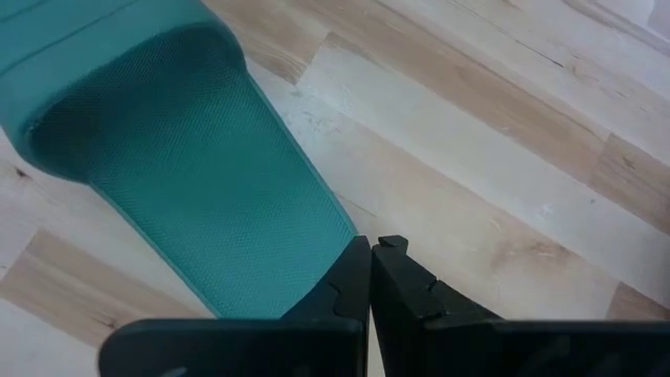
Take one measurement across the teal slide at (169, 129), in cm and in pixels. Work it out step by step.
Physical size: about 9.8 cm
Edge pixels: (111, 202), (238, 45)
Size in the image = sqrt((238 - 111)^2 + (202 - 45)^2) = 202 px
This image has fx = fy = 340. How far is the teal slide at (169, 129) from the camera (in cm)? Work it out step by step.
Depth = focal length * physical size / size in the image = 340 * 9.8 / 202 = 16.5 cm
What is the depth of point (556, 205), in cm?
21.6
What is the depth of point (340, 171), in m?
0.202
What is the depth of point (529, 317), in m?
0.203
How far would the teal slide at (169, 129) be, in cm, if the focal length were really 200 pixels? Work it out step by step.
Depth = focal length * physical size / size in the image = 200 * 9.8 / 202 = 9.7 cm
